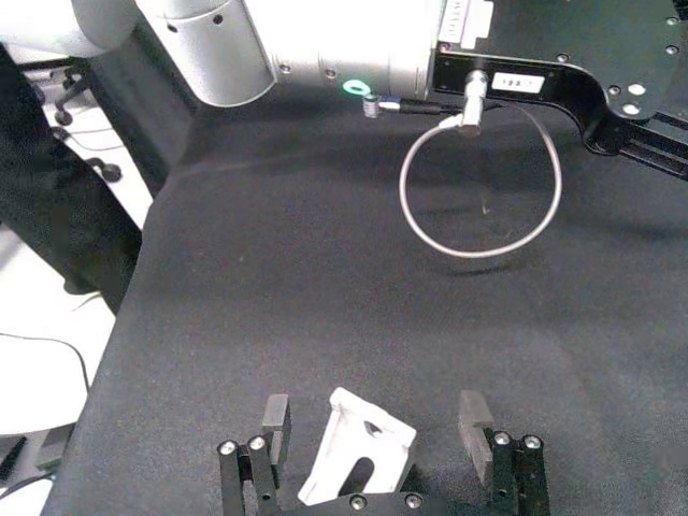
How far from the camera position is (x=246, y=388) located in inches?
8.47

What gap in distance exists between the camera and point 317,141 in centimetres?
34.8

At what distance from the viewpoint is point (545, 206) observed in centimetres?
27.4

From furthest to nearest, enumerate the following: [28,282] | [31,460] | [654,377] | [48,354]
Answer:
[28,282]
[48,354]
[31,460]
[654,377]

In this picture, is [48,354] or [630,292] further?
[48,354]

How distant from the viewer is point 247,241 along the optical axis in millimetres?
283

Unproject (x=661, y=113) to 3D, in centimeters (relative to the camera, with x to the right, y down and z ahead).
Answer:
(12.4, -5.7, 16.3)

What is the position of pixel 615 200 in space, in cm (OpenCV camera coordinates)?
(17.6, -3.8, 27.2)

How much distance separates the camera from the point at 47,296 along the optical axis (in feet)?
3.983

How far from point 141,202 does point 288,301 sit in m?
1.317

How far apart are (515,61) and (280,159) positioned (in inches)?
7.97

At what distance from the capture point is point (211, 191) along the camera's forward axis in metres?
0.322

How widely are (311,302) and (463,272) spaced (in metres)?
0.091

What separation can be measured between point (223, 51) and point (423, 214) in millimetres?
153

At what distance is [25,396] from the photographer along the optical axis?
1.014 m

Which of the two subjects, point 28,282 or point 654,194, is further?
point 28,282

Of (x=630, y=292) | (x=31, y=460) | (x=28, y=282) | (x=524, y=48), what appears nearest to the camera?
(x=524, y=48)

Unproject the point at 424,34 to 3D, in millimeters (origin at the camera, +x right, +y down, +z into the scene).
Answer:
(34, -94, 176)

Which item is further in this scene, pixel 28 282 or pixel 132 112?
pixel 28 282

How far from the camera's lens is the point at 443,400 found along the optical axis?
201 millimetres

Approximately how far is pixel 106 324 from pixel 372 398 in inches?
44.16

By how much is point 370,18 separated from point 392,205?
13.2 centimetres

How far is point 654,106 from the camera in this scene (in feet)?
0.533
